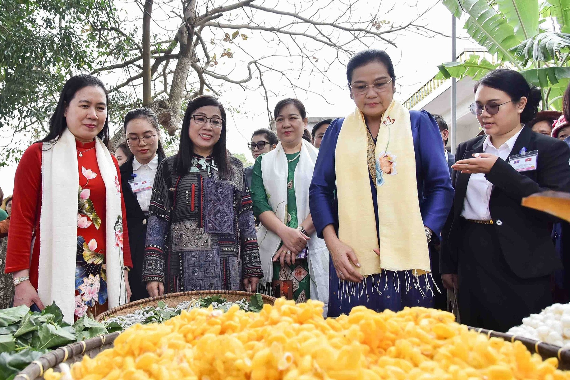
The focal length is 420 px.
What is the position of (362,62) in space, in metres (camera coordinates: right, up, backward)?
(0.37, 0.61, -2.00)

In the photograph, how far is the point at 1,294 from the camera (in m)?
4.22

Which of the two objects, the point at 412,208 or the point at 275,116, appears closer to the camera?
the point at 412,208

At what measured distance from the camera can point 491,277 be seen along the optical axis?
200cm

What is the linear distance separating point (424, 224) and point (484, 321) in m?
0.62

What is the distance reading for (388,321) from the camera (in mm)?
987

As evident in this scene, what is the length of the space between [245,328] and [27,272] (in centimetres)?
156

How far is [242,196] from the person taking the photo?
101 inches

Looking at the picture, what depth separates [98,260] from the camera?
2221 millimetres

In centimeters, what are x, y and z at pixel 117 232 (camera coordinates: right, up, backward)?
(-92, -23, -227)

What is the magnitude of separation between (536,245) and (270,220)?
1.43m

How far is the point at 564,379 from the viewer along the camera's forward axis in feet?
2.73

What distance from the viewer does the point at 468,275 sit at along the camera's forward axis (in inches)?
82.1

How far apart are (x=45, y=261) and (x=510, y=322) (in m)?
2.27

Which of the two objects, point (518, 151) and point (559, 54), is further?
point (559, 54)

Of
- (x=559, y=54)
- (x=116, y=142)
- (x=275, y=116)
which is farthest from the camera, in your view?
(x=116, y=142)

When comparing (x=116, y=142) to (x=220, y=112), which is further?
(x=116, y=142)

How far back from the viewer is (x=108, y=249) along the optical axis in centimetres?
222

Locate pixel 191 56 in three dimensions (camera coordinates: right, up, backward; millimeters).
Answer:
(-1711, 2441, -7598)

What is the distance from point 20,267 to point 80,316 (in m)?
0.38

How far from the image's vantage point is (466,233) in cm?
215

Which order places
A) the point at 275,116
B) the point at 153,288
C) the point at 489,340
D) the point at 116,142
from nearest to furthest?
the point at 489,340 → the point at 153,288 → the point at 275,116 → the point at 116,142

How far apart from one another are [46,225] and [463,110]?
46.8ft
